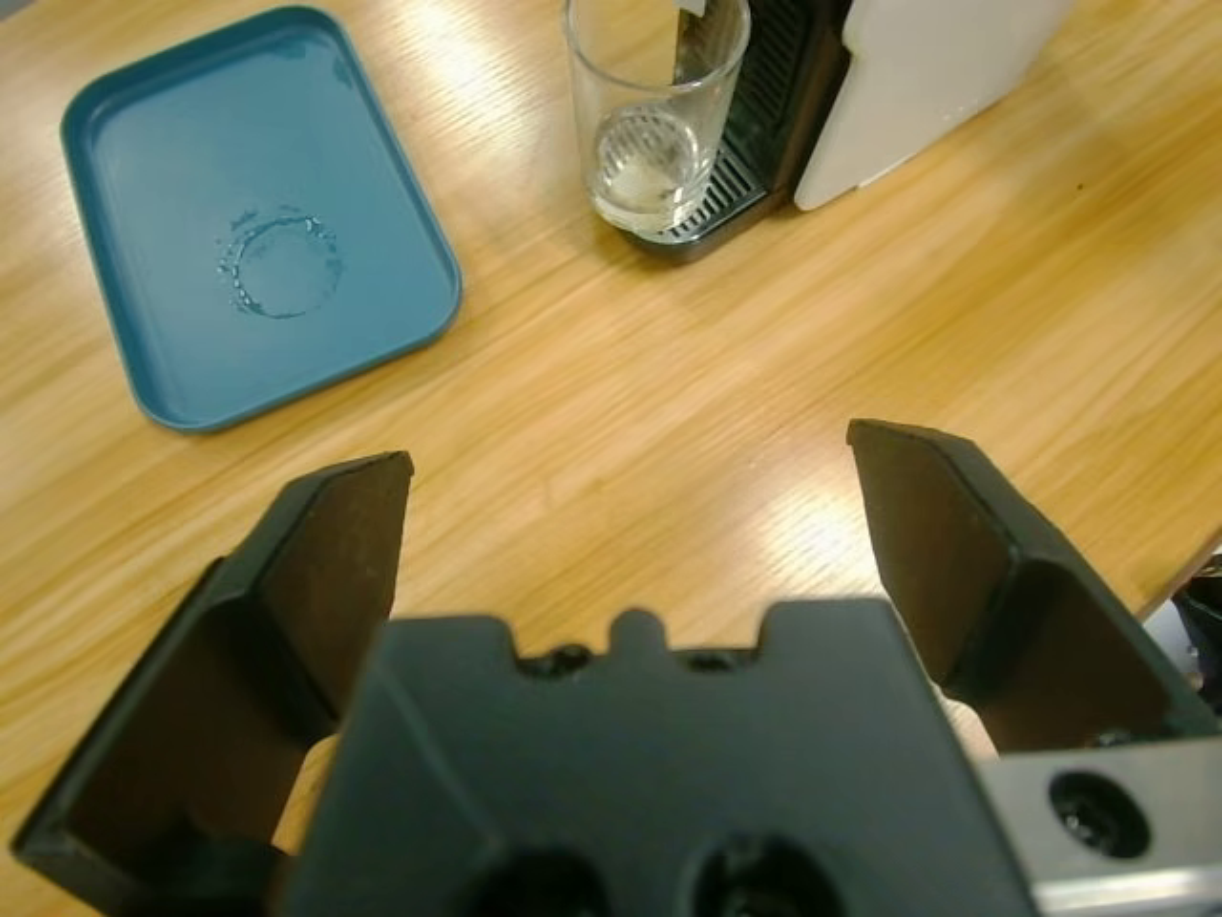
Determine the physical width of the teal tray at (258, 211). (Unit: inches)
6.7
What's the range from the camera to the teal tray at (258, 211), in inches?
12.1
